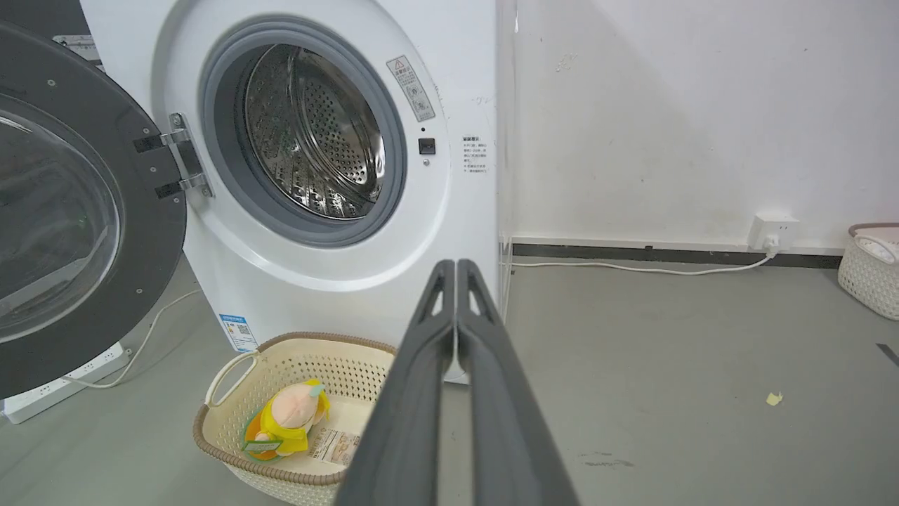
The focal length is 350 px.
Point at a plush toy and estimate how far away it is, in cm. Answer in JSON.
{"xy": [295, 410], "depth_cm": 52.5}
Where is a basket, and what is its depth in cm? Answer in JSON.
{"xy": [348, 360], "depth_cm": 64.5}
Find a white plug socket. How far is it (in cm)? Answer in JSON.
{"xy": [772, 225], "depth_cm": 86.6}
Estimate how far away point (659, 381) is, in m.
0.672
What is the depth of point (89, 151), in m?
0.443
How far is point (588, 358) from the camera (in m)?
0.742
